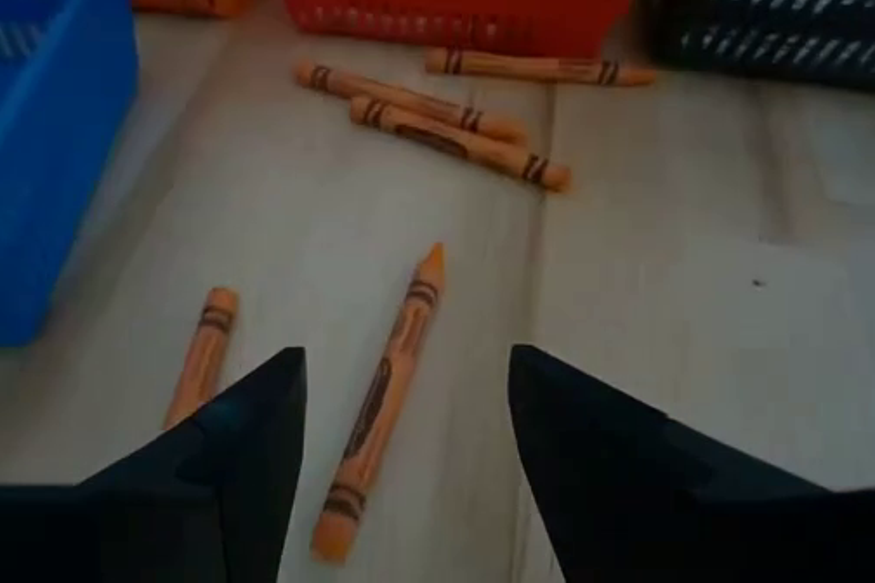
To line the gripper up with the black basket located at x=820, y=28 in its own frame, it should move 15.4 cm to the right and 6.7 cm up.
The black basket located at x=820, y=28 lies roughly 20.7 cm from the fingertips.
